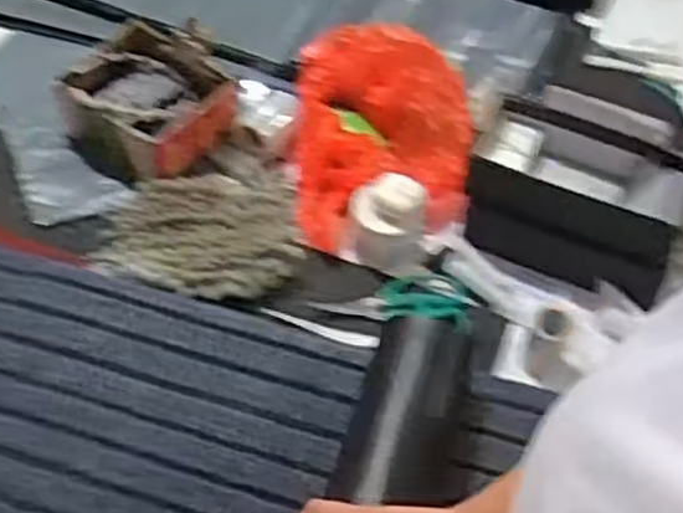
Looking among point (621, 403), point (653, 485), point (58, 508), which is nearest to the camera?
point (653, 485)

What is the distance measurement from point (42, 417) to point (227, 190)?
31.1 centimetres

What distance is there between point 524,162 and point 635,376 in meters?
0.58

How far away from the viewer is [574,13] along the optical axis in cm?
119.0

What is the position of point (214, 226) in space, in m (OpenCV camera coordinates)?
(-0.126, -0.031, 0.911)

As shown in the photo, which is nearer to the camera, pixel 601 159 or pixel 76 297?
pixel 76 297

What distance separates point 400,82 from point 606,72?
283 millimetres

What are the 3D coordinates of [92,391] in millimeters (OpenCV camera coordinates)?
(-199, 107, 747)

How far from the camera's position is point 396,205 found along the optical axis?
2.877ft

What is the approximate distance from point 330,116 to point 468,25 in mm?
240

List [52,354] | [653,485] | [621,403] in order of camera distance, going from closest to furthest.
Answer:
1. [653,485]
2. [621,403]
3. [52,354]

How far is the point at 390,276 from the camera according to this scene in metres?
0.92

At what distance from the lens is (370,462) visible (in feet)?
2.23

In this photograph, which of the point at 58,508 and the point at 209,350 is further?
the point at 209,350

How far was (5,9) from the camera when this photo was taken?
1.12 m

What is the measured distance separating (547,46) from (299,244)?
1.406ft

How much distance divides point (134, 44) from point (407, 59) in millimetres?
306

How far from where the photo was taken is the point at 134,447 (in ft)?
2.36

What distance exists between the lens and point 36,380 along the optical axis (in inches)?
29.59

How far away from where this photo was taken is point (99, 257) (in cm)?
86.5

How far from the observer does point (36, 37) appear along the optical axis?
1.09 metres

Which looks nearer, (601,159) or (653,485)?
(653,485)

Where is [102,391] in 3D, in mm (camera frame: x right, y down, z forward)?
(-192, 107, 748)
